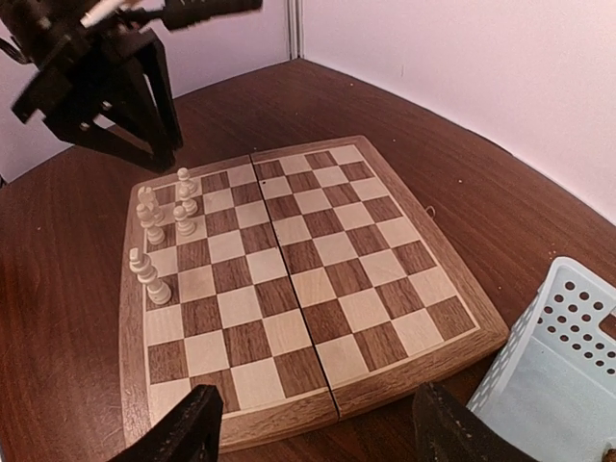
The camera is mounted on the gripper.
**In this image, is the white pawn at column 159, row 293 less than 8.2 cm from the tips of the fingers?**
No

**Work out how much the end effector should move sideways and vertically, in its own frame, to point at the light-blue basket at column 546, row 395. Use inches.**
Right: 7.3 in, down: 4.4 in

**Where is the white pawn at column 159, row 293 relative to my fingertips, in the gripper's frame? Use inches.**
Left: 4.7 in, down: 1.9 in, forward: 4.9 in

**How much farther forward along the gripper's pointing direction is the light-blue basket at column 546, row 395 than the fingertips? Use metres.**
Approx. 0.059 m

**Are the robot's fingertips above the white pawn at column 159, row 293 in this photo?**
No

